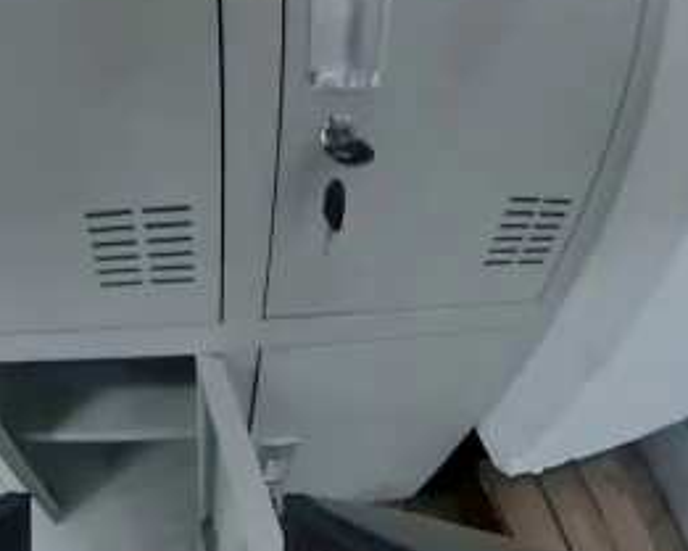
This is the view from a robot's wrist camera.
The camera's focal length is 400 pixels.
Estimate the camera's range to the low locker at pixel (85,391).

44.6 cm

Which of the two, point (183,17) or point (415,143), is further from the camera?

Point (415,143)

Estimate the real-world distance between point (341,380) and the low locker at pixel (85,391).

35.1 cm

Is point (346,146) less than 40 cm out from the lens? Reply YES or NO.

YES

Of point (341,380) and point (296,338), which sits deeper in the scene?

Point (341,380)

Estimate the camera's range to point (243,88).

19.7 cm

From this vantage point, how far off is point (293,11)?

18.5 cm

